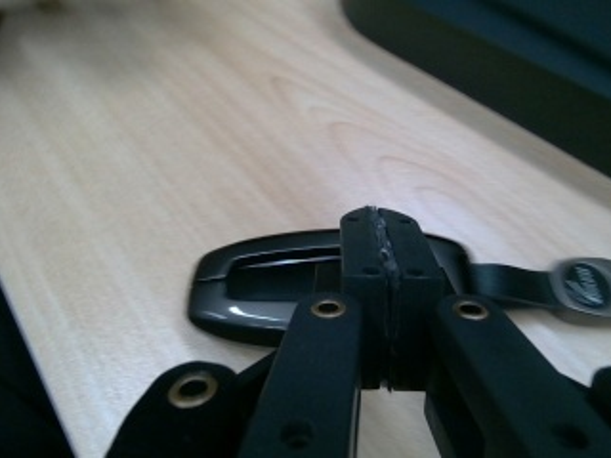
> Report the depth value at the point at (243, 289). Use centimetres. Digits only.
11.4
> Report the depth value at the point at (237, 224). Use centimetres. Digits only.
16.0
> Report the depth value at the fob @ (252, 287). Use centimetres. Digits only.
11.4
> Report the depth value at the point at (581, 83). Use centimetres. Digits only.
13.8
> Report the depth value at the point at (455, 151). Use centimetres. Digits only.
16.8
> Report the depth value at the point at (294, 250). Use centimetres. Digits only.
11.8
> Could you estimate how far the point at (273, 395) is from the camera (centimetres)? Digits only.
5.4
